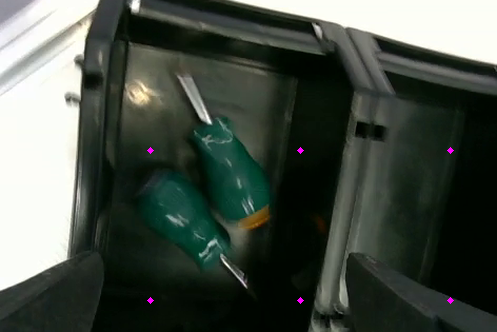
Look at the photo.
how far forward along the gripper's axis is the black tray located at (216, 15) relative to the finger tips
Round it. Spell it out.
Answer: Five inches
